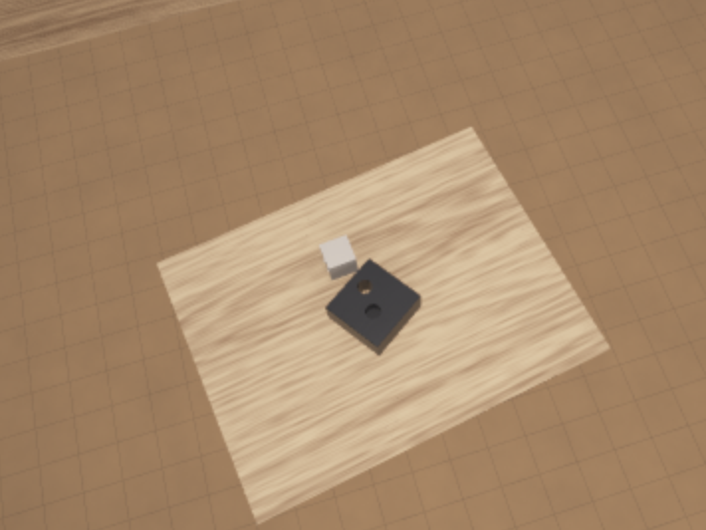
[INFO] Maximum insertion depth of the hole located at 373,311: 1 centimeter
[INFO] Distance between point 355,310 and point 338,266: 5 centimeters
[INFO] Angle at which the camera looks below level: 65 degrees
